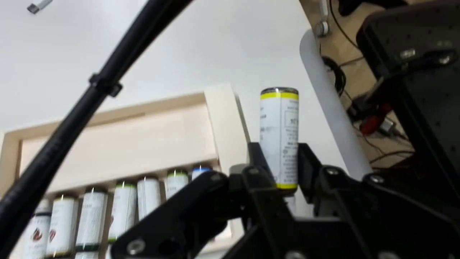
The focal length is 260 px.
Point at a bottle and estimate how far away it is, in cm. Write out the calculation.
Pixel: (279, 138)
Edges: (259, 139), (298, 140)
Apparent span = sqrt((298 - 259)^2 + (140 - 139)^2) = 39 px
Physical span ≈ 2.3 cm
Distance = focal length * physical span / apparent span = 260 * 2.3 / 39 = 15.3 cm
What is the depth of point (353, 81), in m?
1.14
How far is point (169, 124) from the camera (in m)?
0.34
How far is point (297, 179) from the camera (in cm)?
15.5
